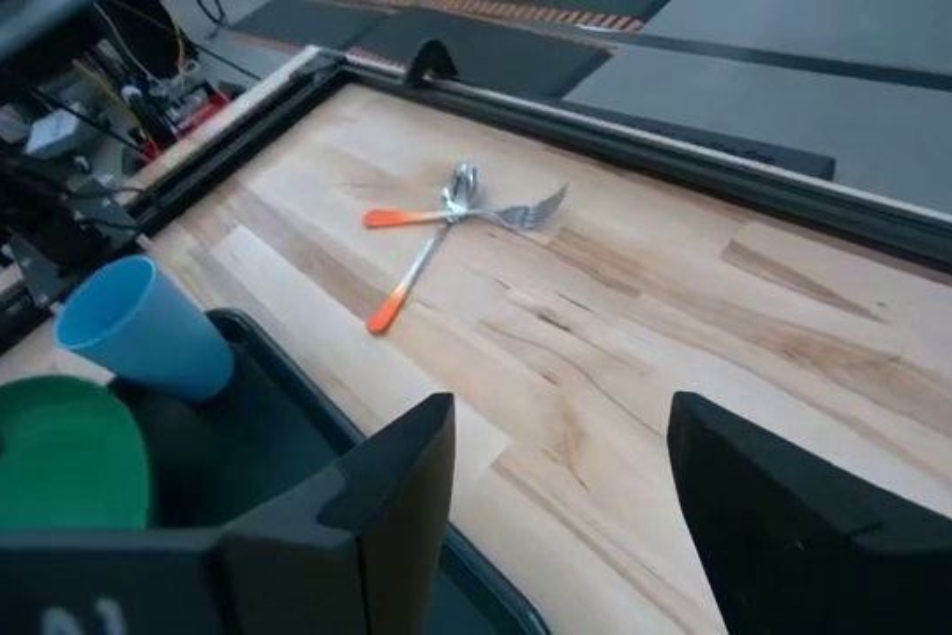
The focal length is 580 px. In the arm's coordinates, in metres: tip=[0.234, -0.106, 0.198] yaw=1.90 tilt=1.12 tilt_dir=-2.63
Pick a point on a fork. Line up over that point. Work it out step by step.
Fork: at (512, 212)
Spot straight below the gripper: below the picture
Error right in the picture: about -0.077 m
Error up in the picture: about 0.323 m
Picture right, in the arm's axes = (cos(yaw), sin(yaw)) = (cos(1.90), sin(1.90)) = (-0.323, 0.946)
Picture up, in the arm's axes = (-sin(yaw), cos(yaw)) = (-0.946, -0.323)
Move = error right * picture right + error up * picture up = -0.077 * (-0.323, 0.946) + 0.323 * (-0.946, -0.323) = (-0.281, -0.177) m
New position = tip + move = (0.234, -0.106) + (-0.281, -0.177) = (-0.047, -0.283) m
Distance to move = sqrt((-0.281)^2 + (-0.177)^2) = 0.332 m
Lined up already (within 0.02 m)? 0.332 >= 0.02, so no
